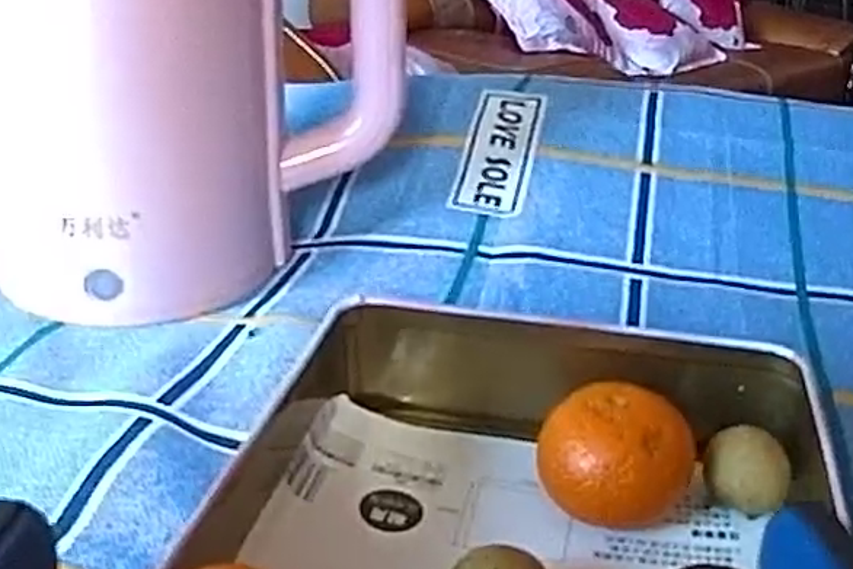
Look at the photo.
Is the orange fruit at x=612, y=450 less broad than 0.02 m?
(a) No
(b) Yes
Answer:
a
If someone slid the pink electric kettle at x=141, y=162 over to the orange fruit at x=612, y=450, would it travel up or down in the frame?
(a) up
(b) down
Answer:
b
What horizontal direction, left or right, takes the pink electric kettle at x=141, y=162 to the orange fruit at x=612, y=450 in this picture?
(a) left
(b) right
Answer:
b
